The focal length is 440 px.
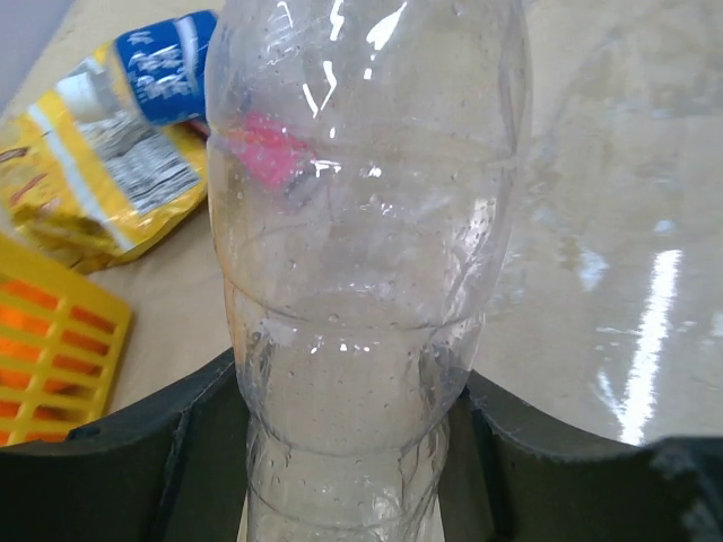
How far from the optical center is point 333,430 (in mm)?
110

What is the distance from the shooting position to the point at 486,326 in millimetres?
255

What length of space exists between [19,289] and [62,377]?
0.059 meters

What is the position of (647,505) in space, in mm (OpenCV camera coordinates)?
(27, 22, 42)

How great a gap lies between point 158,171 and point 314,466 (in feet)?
0.918

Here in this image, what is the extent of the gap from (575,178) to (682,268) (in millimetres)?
78

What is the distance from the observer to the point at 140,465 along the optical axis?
0.235ft

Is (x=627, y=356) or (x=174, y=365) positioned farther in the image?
(x=174, y=365)

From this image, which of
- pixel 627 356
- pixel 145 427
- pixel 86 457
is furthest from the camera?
pixel 627 356

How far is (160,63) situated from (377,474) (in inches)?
11.31

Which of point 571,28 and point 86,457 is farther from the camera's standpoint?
point 571,28

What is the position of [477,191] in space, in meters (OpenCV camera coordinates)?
(0.073, -0.056, 0.295)

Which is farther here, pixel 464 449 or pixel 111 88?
pixel 111 88

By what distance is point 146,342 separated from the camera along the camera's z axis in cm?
30.9

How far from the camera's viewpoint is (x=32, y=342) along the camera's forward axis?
0.770ft

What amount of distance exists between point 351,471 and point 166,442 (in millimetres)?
47

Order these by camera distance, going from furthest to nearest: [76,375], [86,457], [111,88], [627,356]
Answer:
[111,88] → [76,375] → [627,356] → [86,457]

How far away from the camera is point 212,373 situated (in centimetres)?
11.3

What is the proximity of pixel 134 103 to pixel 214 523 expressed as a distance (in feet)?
0.919

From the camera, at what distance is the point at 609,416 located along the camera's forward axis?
0.224m

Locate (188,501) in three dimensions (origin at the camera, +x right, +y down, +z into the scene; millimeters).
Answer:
(-36, 45, 86)

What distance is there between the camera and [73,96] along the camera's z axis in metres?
0.290

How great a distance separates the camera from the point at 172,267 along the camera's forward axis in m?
0.325
